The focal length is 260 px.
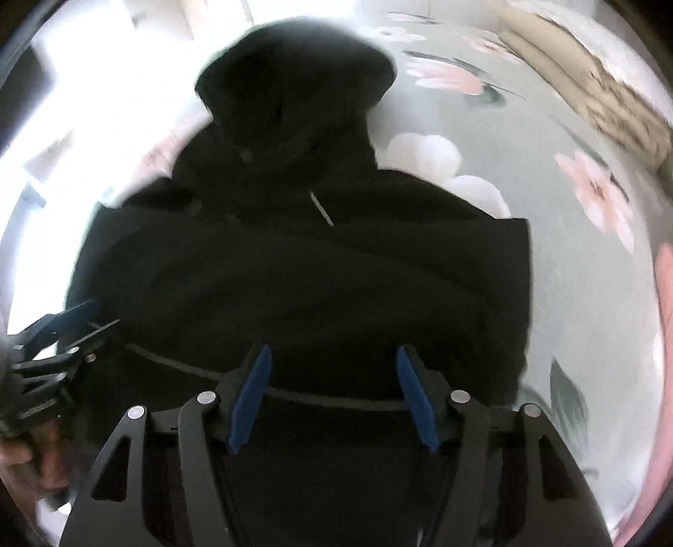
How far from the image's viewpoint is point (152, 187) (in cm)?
25.7

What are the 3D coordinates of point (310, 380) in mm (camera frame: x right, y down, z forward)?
(-13, 54, 131)

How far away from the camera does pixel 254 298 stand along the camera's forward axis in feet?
0.48

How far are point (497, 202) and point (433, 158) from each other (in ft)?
0.31

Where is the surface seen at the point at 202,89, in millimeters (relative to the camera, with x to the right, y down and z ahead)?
(-191, -276, 260)

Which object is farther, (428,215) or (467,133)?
(467,133)

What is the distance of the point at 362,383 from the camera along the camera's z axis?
0.13m

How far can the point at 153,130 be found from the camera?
0.38m

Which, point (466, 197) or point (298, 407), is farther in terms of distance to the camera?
point (466, 197)

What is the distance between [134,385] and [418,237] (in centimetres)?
23.9

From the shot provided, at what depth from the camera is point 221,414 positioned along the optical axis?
6.7 cm

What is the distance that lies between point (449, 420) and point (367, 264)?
3.89 inches

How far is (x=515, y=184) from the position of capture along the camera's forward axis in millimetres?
259

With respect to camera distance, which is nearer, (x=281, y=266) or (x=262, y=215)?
(x=281, y=266)

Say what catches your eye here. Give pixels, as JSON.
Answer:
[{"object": "pale green floral quilted bedspread", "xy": [589, 295]}]

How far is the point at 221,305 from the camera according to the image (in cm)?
14.8

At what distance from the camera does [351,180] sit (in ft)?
0.78

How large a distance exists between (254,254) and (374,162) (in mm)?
170
